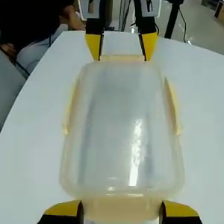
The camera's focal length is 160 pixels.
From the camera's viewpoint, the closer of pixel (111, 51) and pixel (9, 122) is pixel (9, 122).
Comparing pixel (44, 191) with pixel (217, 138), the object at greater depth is pixel (217, 138).
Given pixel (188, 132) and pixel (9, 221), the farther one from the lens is pixel (188, 132).
